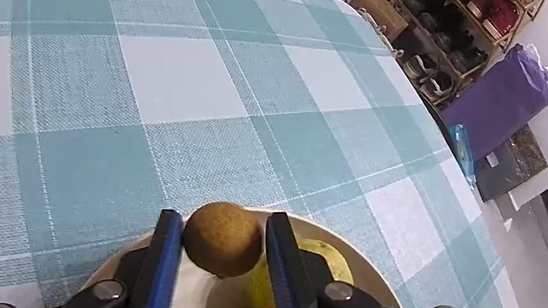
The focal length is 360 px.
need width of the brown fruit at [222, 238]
2.6 centimeters.

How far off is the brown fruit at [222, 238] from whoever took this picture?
10.8 centimeters.

